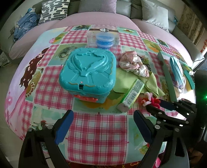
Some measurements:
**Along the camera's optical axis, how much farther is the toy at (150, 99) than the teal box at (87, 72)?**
About 62 millimetres.

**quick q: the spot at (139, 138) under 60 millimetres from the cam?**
No.

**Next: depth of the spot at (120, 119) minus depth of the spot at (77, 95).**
About 37 millimetres.

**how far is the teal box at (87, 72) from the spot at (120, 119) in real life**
About 118 millimetres.

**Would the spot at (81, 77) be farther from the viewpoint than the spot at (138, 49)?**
No.

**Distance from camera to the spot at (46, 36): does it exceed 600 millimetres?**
No.

